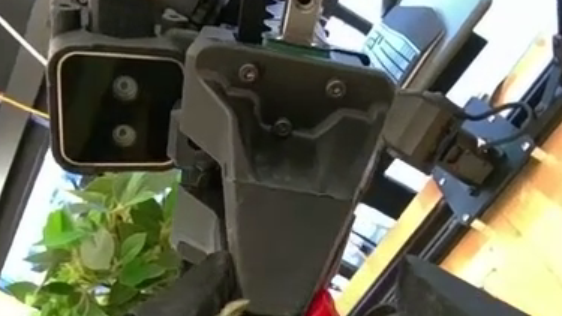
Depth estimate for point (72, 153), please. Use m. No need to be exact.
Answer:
0.17 metres.
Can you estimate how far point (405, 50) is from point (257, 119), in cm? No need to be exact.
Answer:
73 centimetres.
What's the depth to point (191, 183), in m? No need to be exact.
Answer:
0.18 metres.
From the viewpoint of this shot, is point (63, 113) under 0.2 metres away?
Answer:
Yes.
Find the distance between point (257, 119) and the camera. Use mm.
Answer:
137 millimetres.
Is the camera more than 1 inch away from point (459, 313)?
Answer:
Yes.
